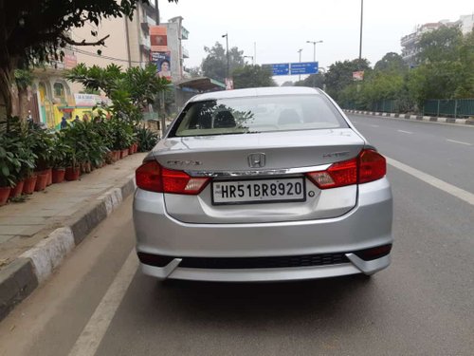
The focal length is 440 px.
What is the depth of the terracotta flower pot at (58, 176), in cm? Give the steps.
Edges: (58, 168), (58, 183)
Actual size ~ 25.0 cm
Apparent size = 183 - 168 = 15 px
Depth = focal length * actual size / apparent size = 440 * 25.0 / 15 = 733.3 cm
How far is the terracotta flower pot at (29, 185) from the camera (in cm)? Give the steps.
Edges: (32, 174), (28, 194)
Actual size ~ 28.4 cm
Apparent size = sqrt((32 - 28)**2 + (194 - 174)**2) = 20 px
Depth = focal length * actual size / apparent size = 440 * 28.4 / 20 = 624.8 cm
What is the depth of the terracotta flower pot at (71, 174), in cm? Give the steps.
Edges: (65, 174), (80, 174)
Actual size ~ 25.9 cm
Apparent size = 80 - 65 = 15 px
Depth = focal length * actual size / apparent size = 440 * 25.9 / 15 = 759.7 cm
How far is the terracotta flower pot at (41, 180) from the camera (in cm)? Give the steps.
Edges: (42, 170), (40, 191)
Actual size ~ 30.5 cm
Apparent size = sqrt((42 - 40)**2 + (191 - 170)**2) = 21 px
Depth = focal length * actual size / apparent size = 440 * 30.5 / 21 = 639.0 cm
